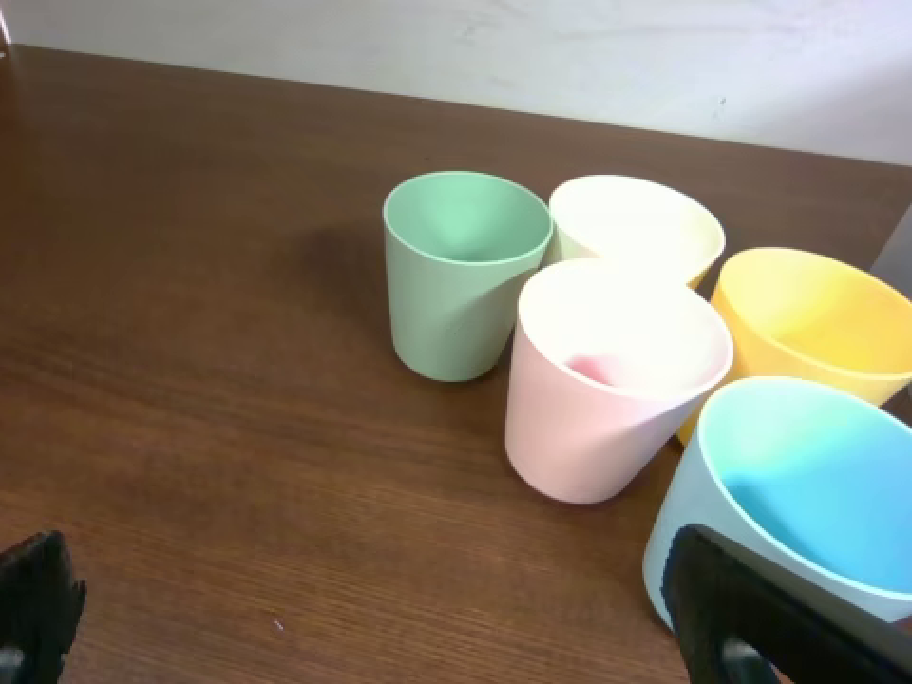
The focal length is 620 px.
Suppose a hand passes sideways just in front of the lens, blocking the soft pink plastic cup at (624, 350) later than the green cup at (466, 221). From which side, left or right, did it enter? Left.
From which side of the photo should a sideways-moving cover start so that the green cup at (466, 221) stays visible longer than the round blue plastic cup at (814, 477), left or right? Right.
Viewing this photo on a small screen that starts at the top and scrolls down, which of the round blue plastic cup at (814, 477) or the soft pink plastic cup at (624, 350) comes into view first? The soft pink plastic cup.
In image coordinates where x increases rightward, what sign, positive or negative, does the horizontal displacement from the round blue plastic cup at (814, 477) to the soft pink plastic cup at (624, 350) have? Negative.
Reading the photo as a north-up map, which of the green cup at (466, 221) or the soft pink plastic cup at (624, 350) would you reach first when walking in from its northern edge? The green cup.
